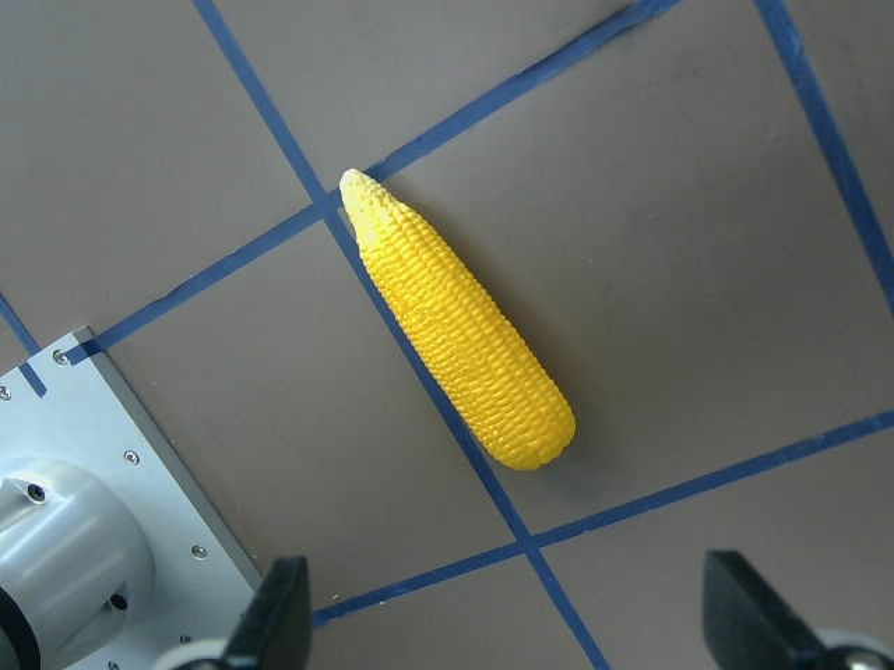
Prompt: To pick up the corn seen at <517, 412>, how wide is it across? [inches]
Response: Approximately 1.8 in.

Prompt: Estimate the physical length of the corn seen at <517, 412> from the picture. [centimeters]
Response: It comes to about 18.1 cm.

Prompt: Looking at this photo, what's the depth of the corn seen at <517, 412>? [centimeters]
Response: 32.8 cm from the camera.

